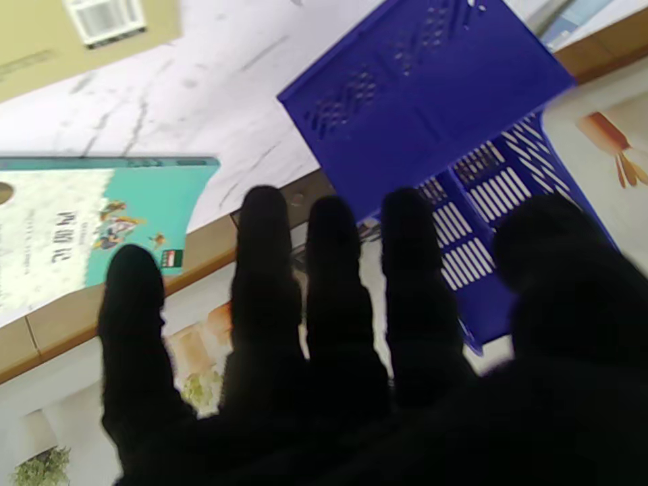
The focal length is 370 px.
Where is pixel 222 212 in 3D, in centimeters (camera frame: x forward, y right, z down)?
(47.6, -13.5, -4.1)

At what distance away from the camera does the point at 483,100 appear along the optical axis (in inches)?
10.47

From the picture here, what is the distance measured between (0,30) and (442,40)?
0.265m

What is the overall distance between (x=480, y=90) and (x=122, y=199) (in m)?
0.299

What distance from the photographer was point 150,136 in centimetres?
26.4

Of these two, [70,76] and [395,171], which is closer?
[70,76]

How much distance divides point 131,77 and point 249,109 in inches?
4.49

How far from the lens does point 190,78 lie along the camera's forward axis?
24.0cm

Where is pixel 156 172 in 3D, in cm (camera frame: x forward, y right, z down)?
(30.6, -14.5, -6.1)

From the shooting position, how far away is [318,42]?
0.940 feet

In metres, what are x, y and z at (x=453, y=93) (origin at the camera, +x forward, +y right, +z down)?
(0.272, 0.090, -0.106)

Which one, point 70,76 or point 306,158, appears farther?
point 306,158

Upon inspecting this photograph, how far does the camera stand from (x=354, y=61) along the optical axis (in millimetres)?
289

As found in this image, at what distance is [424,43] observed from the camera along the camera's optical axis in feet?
0.909

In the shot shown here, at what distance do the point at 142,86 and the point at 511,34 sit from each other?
0.245 m

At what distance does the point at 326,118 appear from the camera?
293 millimetres

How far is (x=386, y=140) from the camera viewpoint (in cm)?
28.2

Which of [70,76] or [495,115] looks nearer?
[70,76]

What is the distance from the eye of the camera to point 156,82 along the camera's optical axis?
0.225 meters

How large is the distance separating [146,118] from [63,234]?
0.492 feet

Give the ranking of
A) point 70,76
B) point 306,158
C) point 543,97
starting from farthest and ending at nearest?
point 306,158 → point 543,97 → point 70,76

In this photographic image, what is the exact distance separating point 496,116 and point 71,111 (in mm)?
273

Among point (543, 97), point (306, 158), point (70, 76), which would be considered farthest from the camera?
point (306, 158)
